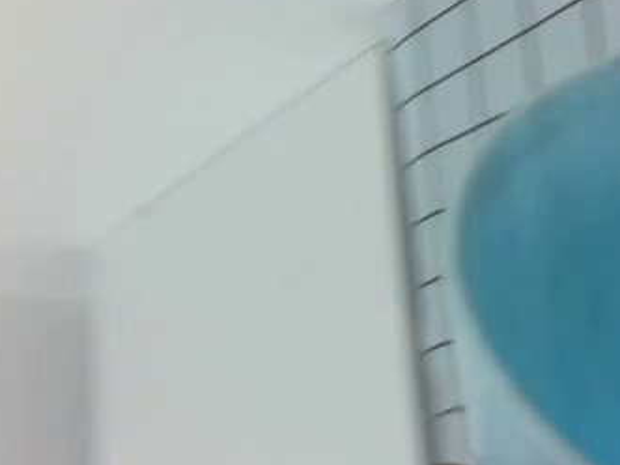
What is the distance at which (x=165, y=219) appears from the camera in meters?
1.01

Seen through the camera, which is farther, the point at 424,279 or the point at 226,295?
the point at 226,295

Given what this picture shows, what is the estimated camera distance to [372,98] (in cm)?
72.6

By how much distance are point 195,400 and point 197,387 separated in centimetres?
1.1

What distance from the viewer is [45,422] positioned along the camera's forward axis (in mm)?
1107

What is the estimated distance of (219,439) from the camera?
0.89 meters

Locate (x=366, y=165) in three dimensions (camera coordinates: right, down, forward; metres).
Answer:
(0.037, -0.044, 0.732)

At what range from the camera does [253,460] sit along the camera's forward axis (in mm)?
843

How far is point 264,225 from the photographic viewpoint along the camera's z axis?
2.798ft

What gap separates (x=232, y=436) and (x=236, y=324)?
86 mm

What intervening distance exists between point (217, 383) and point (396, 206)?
0.919 ft

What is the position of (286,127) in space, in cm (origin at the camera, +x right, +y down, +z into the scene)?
(-1.7, -7.6, 82.3)

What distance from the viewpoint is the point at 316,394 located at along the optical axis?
76.9cm

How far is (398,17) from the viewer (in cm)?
69.3

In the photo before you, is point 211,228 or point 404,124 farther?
point 211,228

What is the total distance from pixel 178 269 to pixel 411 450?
37.3 centimetres

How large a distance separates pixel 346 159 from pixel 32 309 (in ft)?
1.65

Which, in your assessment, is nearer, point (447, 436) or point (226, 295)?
point (447, 436)

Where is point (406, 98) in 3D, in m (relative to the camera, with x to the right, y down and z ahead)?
(0.058, -0.082, 0.684)

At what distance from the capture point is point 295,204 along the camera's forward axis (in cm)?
81.2

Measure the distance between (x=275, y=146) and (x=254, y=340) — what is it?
148 millimetres
